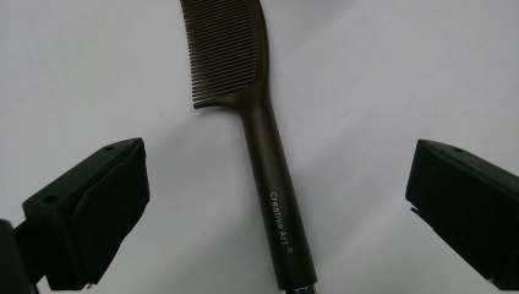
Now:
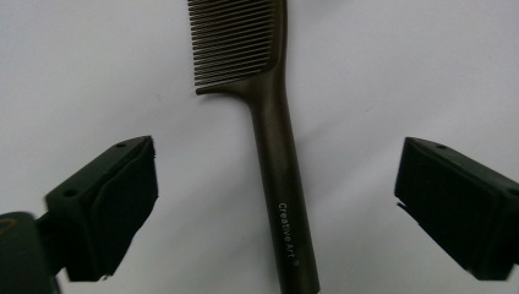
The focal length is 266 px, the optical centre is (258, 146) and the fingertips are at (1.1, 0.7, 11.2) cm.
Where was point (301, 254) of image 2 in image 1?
[294, 241]
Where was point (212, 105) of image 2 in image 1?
[208, 119]
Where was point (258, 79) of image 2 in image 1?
[247, 90]
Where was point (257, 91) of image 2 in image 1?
[246, 100]
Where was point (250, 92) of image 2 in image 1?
[240, 102]
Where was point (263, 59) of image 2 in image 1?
[250, 76]
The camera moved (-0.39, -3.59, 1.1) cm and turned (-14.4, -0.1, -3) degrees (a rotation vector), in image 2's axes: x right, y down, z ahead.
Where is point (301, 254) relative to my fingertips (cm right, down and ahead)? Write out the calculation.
In image 1: (294, 241)
Lens distortion: small
Corrected for the turn = (294, 241) rotated by (14.4, 0.1, 3) degrees = (289, 172)
Disparity in y = 172 - 254 = -82 px
Pixels from centre = 172 - 146 = 26 px
Depth = (focal length · move down - pixels from centre · move ahead) / disparity = (266 · (-3.59) - 26 · 1.1) / (-82) = (-954.94 - 28.6) / (-82) = -983.54 / (-82) = 12.0 cm
Right of the camera = (x - centre x) · depth / focal length = (301 - 258) · 12.0 / 266 = 1.9 cm
Down from the camera = (y - centre y) · depth / focal length = (254 - 146) · 12.0 / 266 = 4.9 cm
From the fingertips = (right, down, depth) - fingertips = (1.9, 4.9, 12.0) - (1.1, 0.7, 11.2) = (0.8, 4.2, 0.8) cm
Is that point where the fingertips would close? no
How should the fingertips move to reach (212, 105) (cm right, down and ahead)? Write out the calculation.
In image 1: (208, 119)
Lens distortion: small
Corrected for the turn = (208, 119) rotated by (14.4, 0.1, 3) degrees = (209, 45)
Disparity in y = 45 - 105 = -60 px
Pixels from centre = 45 - 146 = -101 px
Depth = (focal length · move down - pixels from centre · move ahead) / disparity = (266 · (-3.59) - (-101) · 1.1) / (-60) = (-954.94 - (-111.1)) / (-60) = -843.84 / (-60) = 14.1 cm
Right of the camera = (x - centre x) · depth / focal length = (212 - 258) · 14.1 / 266 = -2.4 cm
Down from the camera = (y - centre y) · depth / focal length = (105 - 146) · 14.1 / 266 = -2.2 cm
From the fingertips = (right, down, depth) - fingertips = (-2.4, -2.2, 14.1) - (1.1, 0.7, 11.2) = (-3.5, -2.9, 2.9) cm
Is that point where the fingertips would close? no
